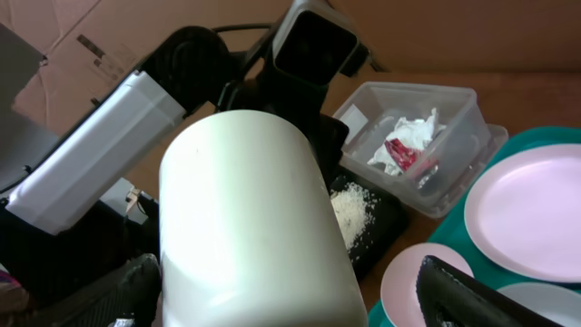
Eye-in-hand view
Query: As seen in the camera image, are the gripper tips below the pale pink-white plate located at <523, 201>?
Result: Yep.
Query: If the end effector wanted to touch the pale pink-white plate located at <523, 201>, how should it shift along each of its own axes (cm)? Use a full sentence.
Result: Using the gripper's own axes, the move from the fingertips to the pale pink-white plate located at <523, 201> is 31.1 cm right, 13.7 cm down and 26.2 cm forward.
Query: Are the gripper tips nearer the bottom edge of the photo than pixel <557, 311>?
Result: Nope.
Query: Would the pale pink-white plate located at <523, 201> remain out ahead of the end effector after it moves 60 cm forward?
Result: nope
